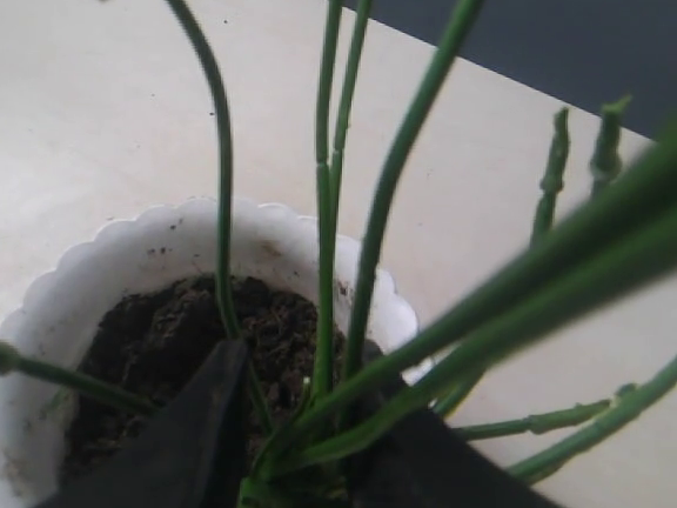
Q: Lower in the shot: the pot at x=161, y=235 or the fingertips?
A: The fingertips.
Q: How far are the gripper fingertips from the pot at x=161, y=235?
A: Around 93 mm.
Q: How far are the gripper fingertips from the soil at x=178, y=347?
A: Around 86 mm.
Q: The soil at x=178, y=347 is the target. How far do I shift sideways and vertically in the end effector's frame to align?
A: Left: 40 mm; down: 34 mm.
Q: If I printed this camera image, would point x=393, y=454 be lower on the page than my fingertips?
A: Yes.
